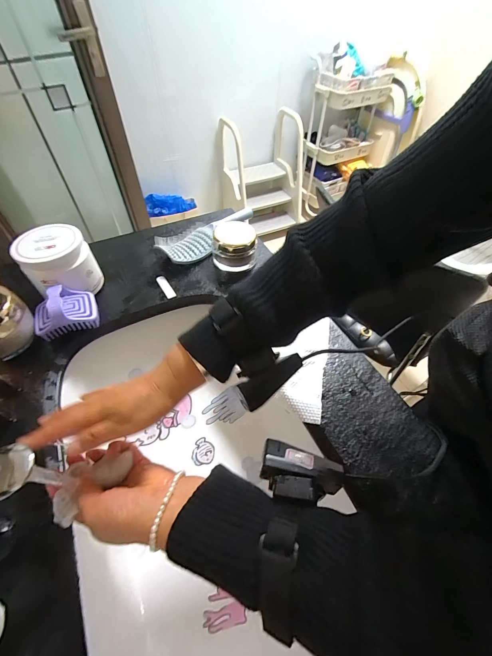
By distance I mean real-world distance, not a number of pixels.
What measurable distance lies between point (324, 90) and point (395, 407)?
1.857 metres

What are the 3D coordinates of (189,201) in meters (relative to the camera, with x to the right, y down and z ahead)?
(-0.364, -0.805, 1.824)

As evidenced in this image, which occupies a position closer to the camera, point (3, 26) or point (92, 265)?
point (92, 265)

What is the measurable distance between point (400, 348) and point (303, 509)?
793 mm

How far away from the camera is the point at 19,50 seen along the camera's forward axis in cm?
86.7

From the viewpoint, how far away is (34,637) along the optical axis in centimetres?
26.5

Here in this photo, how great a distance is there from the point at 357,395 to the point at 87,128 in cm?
144.1

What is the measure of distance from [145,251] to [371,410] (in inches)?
20.41

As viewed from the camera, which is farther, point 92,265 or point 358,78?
point 358,78

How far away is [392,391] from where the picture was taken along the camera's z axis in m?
0.406

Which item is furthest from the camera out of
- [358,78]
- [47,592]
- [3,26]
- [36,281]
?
[358,78]

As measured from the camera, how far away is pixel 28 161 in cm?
118.6

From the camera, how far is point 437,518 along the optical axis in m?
0.316

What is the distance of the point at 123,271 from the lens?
22.25 inches

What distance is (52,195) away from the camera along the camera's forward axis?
1353 mm

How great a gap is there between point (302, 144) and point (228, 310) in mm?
2020

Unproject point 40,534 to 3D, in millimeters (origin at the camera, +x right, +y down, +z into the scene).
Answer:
(-240, 242, 334)

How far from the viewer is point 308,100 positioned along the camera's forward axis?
1680mm

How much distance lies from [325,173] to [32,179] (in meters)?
1.666

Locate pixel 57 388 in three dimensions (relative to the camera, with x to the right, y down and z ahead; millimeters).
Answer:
(-273, 88, 413)

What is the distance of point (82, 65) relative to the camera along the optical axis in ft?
3.206

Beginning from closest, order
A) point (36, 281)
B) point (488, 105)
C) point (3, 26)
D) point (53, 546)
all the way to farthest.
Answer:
point (488, 105) → point (53, 546) → point (36, 281) → point (3, 26)

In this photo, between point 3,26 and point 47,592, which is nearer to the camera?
point 47,592
